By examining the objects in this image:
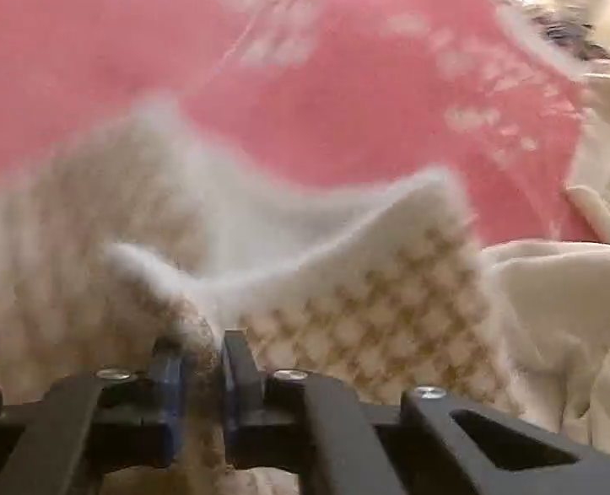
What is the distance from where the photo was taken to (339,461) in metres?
0.075

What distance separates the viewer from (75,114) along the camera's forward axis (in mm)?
278

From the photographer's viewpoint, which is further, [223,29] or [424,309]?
[223,29]

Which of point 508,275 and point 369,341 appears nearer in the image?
point 369,341

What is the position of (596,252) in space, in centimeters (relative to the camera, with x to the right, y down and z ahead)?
(12.5, 0.2, 24.9)

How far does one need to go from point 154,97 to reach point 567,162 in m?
0.262

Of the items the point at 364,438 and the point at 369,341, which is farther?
the point at 369,341

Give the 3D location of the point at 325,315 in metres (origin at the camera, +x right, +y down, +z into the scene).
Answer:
(0.005, 0.018, 0.162)

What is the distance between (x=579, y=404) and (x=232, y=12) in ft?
0.986

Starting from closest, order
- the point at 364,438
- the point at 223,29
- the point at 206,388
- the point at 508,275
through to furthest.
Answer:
the point at 364,438, the point at 206,388, the point at 508,275, the point at 223,29

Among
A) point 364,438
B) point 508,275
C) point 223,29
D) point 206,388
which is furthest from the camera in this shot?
point 223,29

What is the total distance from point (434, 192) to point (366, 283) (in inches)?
1.23

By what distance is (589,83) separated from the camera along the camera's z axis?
463mm

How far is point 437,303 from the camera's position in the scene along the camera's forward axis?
6.49 inches

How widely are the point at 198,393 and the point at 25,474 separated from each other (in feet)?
0.217

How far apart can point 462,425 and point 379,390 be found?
75mm

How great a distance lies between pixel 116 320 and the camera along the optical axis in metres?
0.145

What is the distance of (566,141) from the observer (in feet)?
1.317

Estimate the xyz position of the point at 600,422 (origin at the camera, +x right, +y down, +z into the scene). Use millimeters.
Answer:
(114, 65, 214)

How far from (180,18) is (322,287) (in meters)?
0.258

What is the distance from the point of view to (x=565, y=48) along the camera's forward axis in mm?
497

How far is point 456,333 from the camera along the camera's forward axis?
0.164m

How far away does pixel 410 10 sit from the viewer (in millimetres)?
446
